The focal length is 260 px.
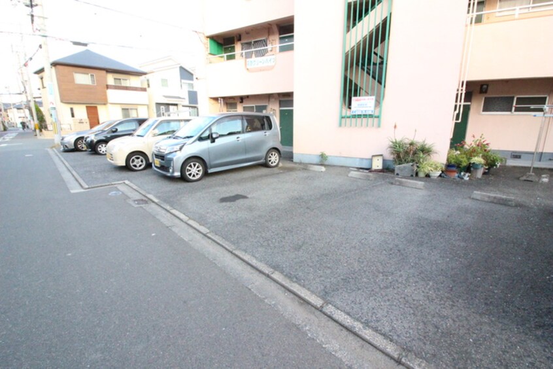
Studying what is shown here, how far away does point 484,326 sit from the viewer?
2.23 metres

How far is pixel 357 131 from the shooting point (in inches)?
333

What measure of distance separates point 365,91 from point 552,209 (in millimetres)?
5328

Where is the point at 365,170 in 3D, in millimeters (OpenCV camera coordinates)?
(2810, -446, 8391)

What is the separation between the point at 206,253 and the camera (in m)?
3.60

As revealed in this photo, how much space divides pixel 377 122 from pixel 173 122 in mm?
6934

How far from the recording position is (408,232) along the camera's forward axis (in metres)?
4.06

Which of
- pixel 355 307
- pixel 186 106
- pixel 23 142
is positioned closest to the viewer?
pixel 355 307

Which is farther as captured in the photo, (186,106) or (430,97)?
(186,106)

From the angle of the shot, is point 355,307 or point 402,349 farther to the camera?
point 355,307

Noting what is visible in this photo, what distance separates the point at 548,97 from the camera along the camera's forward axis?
29.6ft

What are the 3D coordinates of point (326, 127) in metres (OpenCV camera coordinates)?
(1.69, -1.91, 8.95)

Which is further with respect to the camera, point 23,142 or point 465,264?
point 23,142

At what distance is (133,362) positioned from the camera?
1958mm

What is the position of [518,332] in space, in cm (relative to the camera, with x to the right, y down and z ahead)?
(199, 121, 217)

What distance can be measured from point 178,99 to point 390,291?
113 ft

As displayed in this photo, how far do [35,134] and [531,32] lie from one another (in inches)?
1528

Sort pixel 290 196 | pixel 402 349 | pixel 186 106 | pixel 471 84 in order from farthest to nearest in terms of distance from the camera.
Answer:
pixel 186 106 → pixel 471 84 → pixel 290 196 → pixel 402 349

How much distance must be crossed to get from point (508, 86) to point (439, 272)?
10192 mm

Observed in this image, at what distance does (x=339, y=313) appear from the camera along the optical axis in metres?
2.43

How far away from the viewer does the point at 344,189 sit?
641 centimetres

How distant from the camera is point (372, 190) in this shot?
631cm

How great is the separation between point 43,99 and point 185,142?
102ft
